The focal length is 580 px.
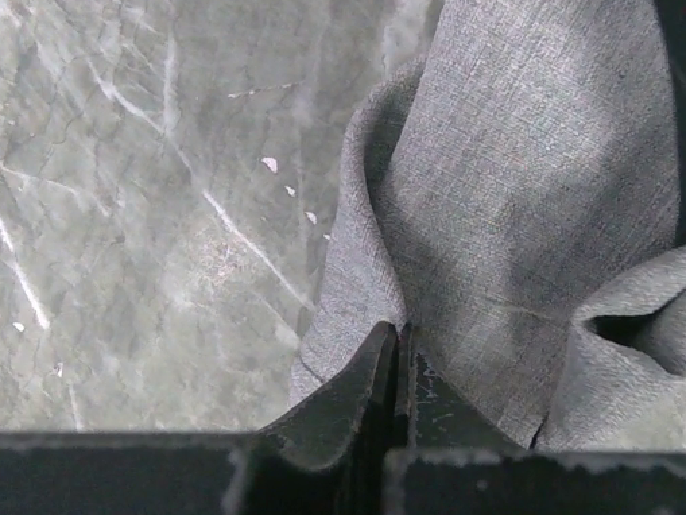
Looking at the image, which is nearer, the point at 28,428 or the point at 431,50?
the point at 431,50

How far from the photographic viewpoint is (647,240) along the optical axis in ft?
0.496

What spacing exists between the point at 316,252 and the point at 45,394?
0.116m

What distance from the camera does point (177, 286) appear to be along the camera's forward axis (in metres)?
0.204

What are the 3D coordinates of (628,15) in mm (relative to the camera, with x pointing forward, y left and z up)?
(140, -73, 62)

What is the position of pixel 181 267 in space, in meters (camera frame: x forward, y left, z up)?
(0.203, 0.053, -0.003)

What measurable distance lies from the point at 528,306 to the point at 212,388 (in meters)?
0.112

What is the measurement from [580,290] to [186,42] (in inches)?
5.58

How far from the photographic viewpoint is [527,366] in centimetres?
16.4

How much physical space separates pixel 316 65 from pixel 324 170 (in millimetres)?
32

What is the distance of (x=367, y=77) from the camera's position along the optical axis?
177mm

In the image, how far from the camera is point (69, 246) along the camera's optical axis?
21.2 centimetres

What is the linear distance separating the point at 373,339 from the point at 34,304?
0.146m

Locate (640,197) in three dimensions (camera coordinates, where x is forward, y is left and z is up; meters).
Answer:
(0.150, -0.082, 0.017)

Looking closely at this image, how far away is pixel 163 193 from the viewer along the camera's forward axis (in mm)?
200

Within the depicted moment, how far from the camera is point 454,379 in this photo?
166 mm

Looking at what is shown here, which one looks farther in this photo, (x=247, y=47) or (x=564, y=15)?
(x=247, y=47)

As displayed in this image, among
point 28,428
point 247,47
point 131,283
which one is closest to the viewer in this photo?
point 247,47

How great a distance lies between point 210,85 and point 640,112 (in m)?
0.128

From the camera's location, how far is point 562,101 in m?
0.148

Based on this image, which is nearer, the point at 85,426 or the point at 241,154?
the point at 241,154

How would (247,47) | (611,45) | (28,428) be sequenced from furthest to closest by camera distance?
(28,428)
(247,47)
(611,45)

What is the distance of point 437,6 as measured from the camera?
0.168 m
